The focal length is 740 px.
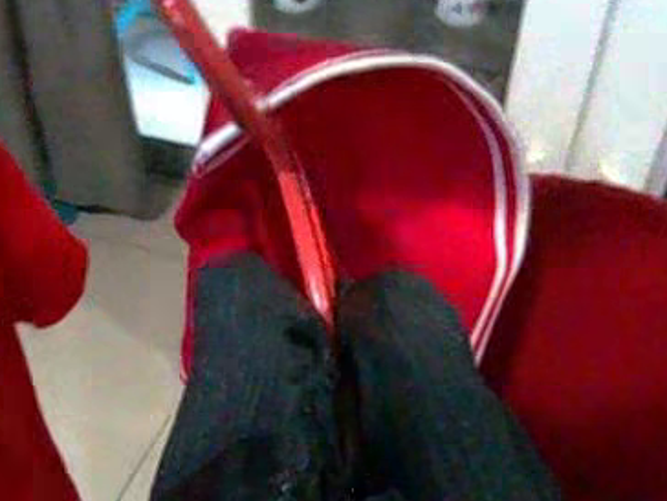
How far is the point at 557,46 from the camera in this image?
58.5cm

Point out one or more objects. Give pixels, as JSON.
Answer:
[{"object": "hanger", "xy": [233, 111]}]

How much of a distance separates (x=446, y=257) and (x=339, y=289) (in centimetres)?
4.4

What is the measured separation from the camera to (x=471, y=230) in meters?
0.125

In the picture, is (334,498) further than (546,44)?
No

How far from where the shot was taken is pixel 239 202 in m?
0.103

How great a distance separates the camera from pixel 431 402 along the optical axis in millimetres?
67

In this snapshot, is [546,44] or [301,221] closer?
[301,221]

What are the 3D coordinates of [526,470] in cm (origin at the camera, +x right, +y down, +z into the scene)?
(1.6, 1.8, 6.3)

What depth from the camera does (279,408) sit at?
64 mm

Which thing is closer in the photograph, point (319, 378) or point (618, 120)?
point (319, 378)

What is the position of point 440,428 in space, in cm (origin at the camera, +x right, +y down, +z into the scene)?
(0.9, 1.5, 6.5)

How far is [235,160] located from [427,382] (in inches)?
1.74

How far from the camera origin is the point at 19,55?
111.7cm

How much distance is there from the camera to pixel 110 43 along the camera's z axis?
3.582 ft

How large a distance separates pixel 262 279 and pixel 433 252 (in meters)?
0.052

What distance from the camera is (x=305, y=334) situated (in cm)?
7.3
